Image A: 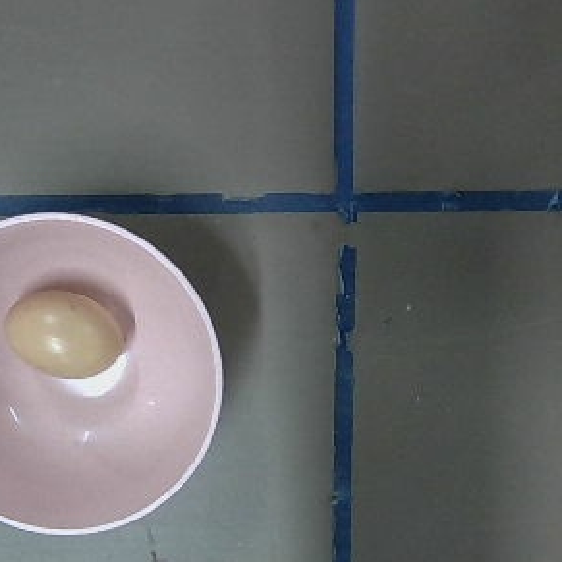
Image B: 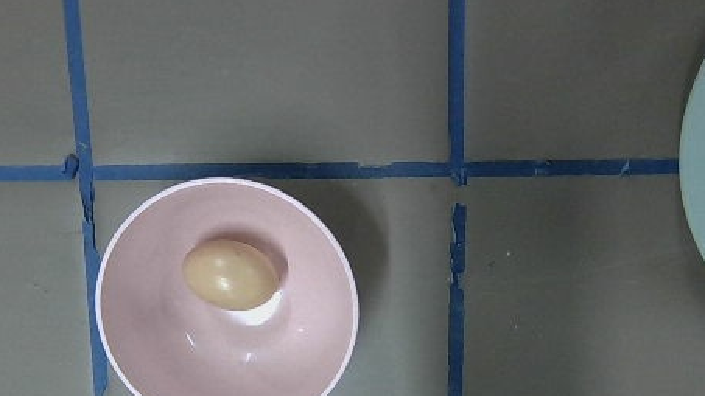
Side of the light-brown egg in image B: left.
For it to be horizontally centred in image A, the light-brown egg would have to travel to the right.
